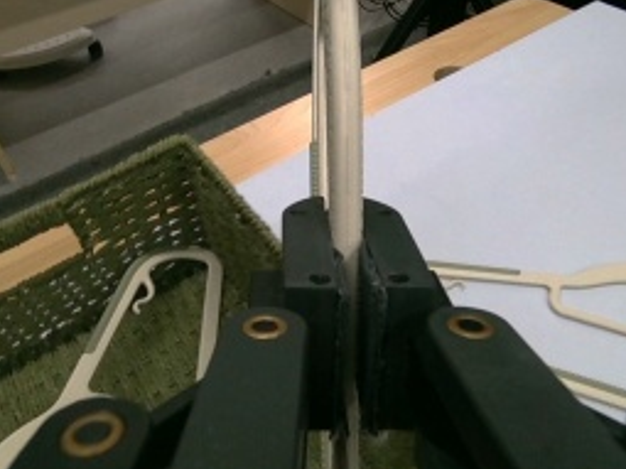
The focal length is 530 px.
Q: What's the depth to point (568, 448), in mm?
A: 53 mm
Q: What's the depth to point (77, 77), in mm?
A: 1683 mm
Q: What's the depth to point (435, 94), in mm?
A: 572 mm
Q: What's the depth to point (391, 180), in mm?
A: 485 mm
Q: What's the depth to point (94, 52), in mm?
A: 1748 mm
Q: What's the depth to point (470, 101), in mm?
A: 562 mm
